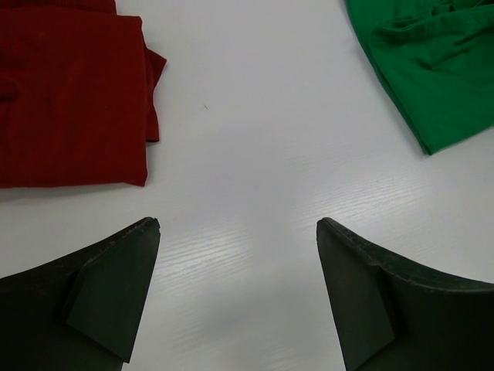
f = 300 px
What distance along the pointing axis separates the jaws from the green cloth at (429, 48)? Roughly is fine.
The green cloth: 295mm.

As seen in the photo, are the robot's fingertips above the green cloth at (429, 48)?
No.

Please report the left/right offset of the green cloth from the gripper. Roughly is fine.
236mm right, approximately.

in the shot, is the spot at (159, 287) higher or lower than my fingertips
The spot at (159, 287) is lower in the shot.

